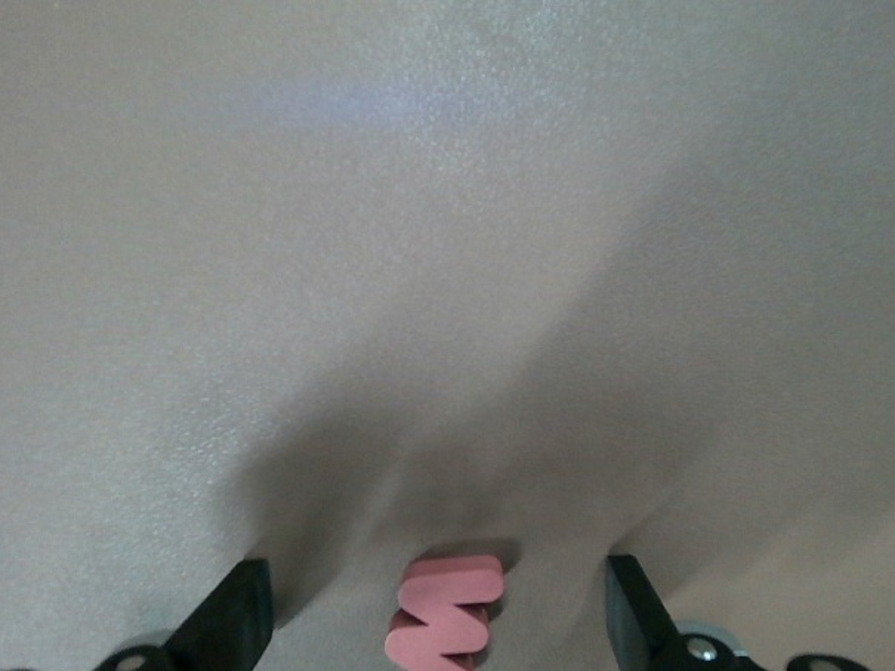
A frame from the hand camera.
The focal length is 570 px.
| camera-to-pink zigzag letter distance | 14 centimetres |
